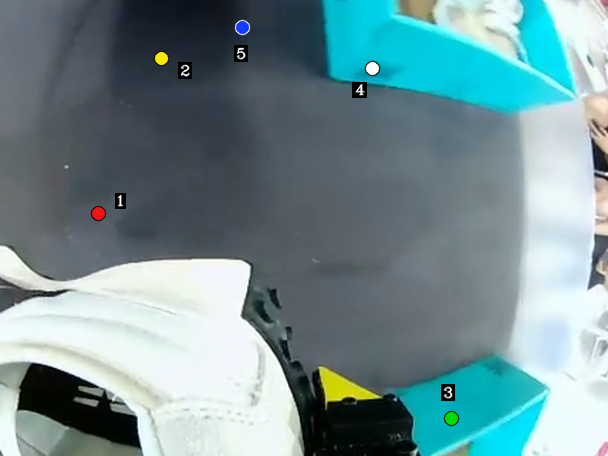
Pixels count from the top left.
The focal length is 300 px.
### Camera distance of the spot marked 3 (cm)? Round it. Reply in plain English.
Relative to the camera, the spot marked 3 sits at a depth of 28cm.

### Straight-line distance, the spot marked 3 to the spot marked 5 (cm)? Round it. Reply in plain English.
Between the spot marked 3 and the spot marked 5, the distance is 53cm.

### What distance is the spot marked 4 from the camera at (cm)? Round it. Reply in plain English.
The camera sees the spot marked 4 at a depth of 27cm.

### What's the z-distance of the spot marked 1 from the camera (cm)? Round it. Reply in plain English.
The spot marked 1 sits 27cm from the camera.

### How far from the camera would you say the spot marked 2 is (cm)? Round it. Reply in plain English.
The picture puts the spot marked 2 at a depth of 27cm.

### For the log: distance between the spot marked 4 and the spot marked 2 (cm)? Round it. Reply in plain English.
The real-world distance between the spot marked 4 and the spot marked 2 is approximately 23cm.

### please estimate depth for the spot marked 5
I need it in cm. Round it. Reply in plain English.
In this image, the depth of the spot marked 5 is roughly 28cm.

